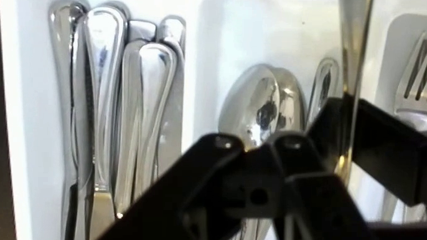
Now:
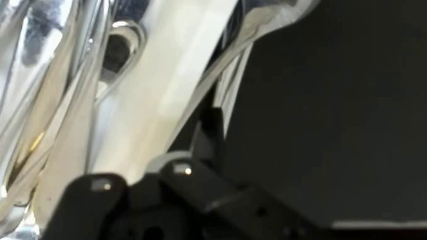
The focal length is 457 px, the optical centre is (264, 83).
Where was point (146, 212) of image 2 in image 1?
on the gripper
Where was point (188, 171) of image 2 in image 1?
on the gripper
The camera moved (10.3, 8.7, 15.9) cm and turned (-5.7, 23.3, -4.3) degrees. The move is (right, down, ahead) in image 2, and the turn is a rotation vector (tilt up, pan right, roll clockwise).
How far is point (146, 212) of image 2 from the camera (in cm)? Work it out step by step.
Same point in image 1: it moves with the camera, so can't triangulate
Depth by eye ≈ 11.1 cm
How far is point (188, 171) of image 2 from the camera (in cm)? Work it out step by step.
Same point in image 1: it moves with the camera, so can't triangulate
Depth by eye ≈ 11.5 cm
